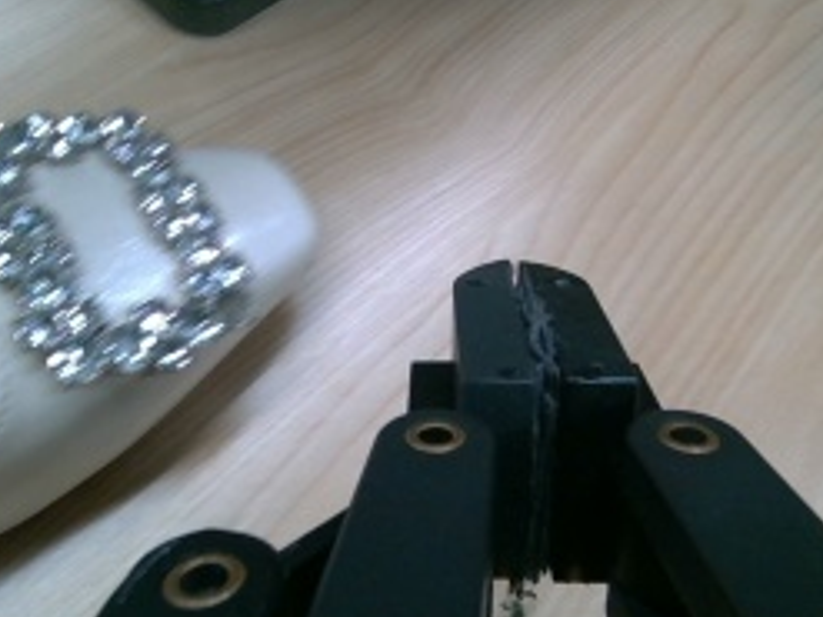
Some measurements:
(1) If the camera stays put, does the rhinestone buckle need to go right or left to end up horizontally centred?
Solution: right
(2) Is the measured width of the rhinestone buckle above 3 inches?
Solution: no
